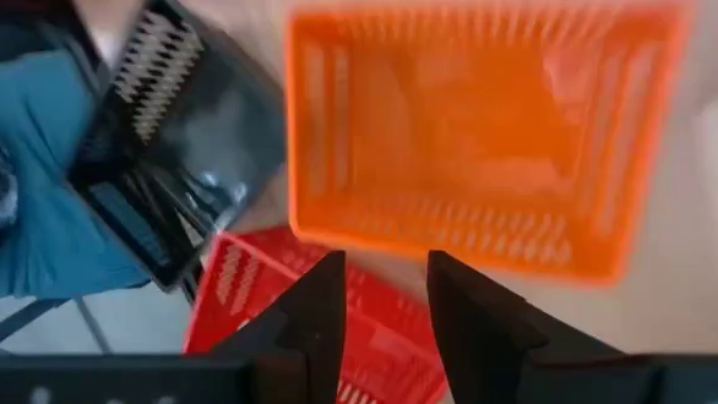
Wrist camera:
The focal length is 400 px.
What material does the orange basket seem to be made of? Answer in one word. Plastic
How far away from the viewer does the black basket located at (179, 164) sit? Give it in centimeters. Depth: 28.2 cm.
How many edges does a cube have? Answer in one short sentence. A cube has twelve edges.
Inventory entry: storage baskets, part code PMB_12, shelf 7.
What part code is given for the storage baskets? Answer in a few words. PMB_12
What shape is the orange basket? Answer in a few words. Rectangular with rounded corners
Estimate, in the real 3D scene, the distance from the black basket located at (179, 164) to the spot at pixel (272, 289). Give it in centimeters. Looks like 11.2 cm.
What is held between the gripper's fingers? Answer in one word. Nothing
